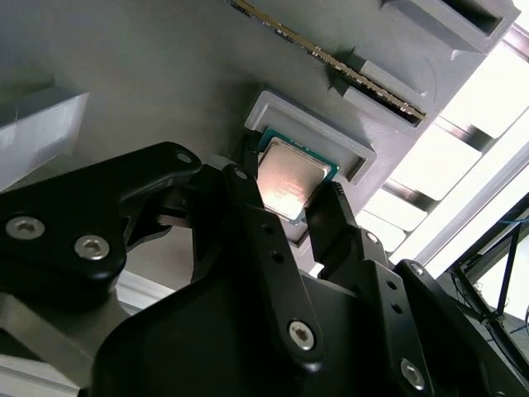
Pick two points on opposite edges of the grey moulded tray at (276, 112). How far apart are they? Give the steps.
Real size ≈ 5.8 cm
Edge pixels: (254, 106), (370, 167)
Apparent size = √((370 - 254)² + (167 - 106)²) = 131 px
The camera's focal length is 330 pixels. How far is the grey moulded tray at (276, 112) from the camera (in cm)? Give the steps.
Depth = focal length × real size / apparent size = 330 × 5.8 / 131 = 14.6 cm
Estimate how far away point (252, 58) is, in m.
0.136
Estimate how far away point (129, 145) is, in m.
0.156
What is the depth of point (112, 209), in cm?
7.8
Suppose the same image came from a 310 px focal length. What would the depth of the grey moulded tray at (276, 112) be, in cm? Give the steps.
Depth = focal length × real size / apparent size = 310 × 5.8 / 131 = 13.7 cm
